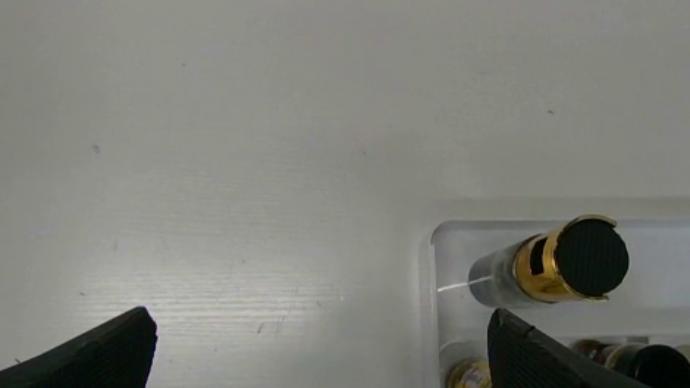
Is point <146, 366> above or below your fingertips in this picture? below
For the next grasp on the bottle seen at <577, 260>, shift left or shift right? right
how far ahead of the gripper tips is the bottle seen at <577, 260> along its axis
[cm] 10
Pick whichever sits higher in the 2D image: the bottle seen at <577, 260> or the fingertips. the bottle seen at <577, 260>
